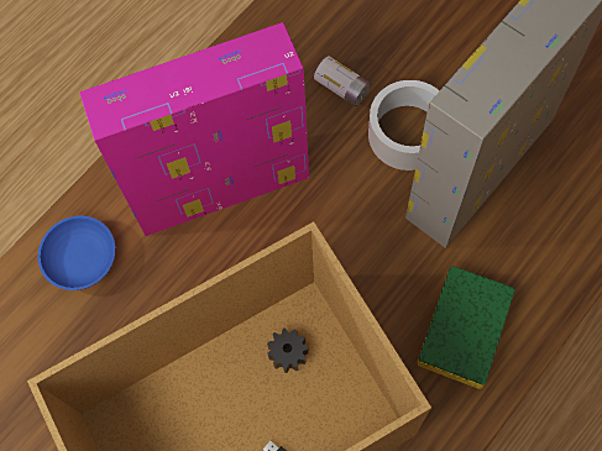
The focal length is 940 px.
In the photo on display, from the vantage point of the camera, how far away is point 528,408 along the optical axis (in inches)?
69.75

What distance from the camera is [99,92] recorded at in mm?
848

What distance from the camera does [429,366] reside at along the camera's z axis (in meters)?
0.994

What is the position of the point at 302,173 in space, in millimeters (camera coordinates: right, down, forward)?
(1, -59, 1071)

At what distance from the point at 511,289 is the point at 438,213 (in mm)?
114

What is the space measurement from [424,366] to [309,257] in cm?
17.2

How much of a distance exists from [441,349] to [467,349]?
0.087ft

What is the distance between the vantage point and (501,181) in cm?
107.8

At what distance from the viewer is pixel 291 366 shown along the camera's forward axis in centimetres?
100.5

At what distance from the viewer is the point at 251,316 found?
103.1 cm

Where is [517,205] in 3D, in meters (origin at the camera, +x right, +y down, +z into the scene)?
(0.244, -0.023, 1.073)

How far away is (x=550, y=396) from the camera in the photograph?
1.779m

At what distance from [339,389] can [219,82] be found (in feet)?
1.179

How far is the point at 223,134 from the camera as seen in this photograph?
2.990 feet

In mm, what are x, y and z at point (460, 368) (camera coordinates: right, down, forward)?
(163, 147, 982)

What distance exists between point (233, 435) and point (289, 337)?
11.7 cm

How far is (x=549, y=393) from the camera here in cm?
178.0
